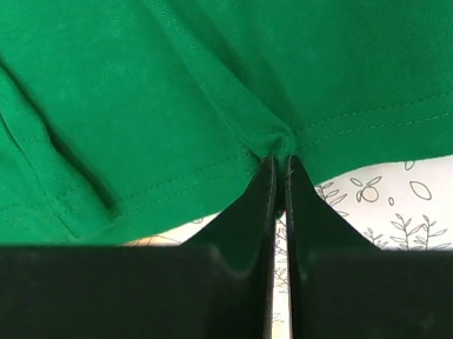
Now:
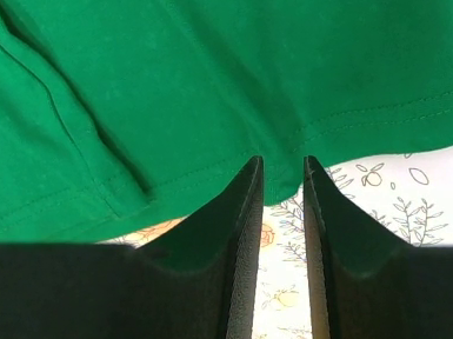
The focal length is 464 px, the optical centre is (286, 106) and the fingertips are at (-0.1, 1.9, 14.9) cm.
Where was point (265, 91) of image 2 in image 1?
[249, 88]
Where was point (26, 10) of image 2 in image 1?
out of view
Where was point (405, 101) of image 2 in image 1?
[415, 99]
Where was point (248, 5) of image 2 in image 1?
out of view
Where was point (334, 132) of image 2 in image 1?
[329, 138]
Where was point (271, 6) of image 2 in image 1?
out of view
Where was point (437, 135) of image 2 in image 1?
[451, 138]
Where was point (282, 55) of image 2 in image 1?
[269, 47]
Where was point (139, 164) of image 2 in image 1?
[101, 174]
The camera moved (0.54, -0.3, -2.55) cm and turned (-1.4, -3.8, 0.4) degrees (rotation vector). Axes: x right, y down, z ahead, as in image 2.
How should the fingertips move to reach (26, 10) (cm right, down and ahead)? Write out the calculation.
Same point in image 1: out of view, so can't triangulate
Depth ≈ 18.5 cm
Right of the camera ≈ -10.5 cm
Down from the camera ≈ -3.9 cm
Offset = (right, down, depth) - fingertips = (-10.5, -3.9, 18.5) - (-0.1, 1.9, 14.9) = (-10.4, -5.8, 3.6) cm
Is that point where the fingertips would close? no
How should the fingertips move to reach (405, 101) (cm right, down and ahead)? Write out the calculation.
Same point in image 1: (415, 99)
Lens distortion: small
Corrected for the turn = (415, 99) rotated by (1.4, 3.8, -0.4) degrees = (449, 86)
Disparity in x = 449 - 405 = 44 px
Pixels from centre = 449 - 286 = 163 px
Depth = (focal length · move right - pixels from centre · move ahead) / disparity = (464 · 0.54 - 163 · (-2.55)) / 44 = (250.56 - (-415.65)) / 44 = 666.21 / 44 = 15.1 cm
Right of the camera = (x - centre x) · depth / focal length = (405 - 286) · 15.1 / 464 = 3.9 cm
Down from the camera = (y - centre y) · depth / focal length = (101 - 106) · 15.1 / 464 = -0.2 cm
Offset = (right, down, depth) - fingertips = (3.9, -0.2, 15.1) - (-0.1, 1.9, 14.9) = (4.0, -2.1, 0.2) cm
Is that point where the fingertips would close? no
